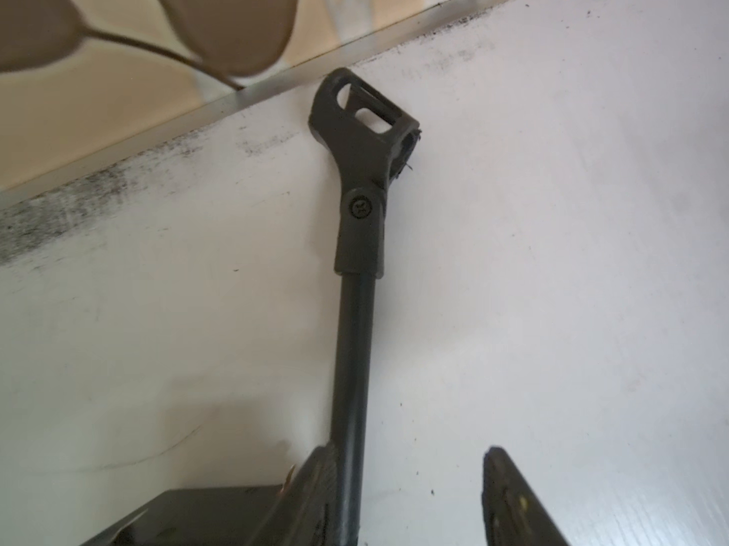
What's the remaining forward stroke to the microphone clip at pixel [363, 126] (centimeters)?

10.7 cm along the approach axis.

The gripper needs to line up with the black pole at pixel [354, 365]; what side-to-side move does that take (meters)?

Just about 0.025 m left.

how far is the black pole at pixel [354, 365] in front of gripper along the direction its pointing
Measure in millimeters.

55 mm in the pointing direction.

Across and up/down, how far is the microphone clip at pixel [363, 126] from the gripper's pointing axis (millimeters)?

You'd move 22 mm left and 76 mm up.

